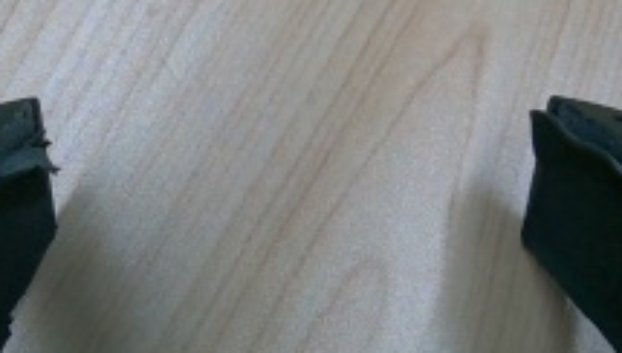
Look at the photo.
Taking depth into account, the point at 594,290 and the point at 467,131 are 4 cm apart.
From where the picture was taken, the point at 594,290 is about 8 cm away.
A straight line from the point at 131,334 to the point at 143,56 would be 5 cm long.
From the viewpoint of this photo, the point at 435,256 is 10 cm away.
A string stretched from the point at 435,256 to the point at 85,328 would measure 6 cm.
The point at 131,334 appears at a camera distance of 9 cm.
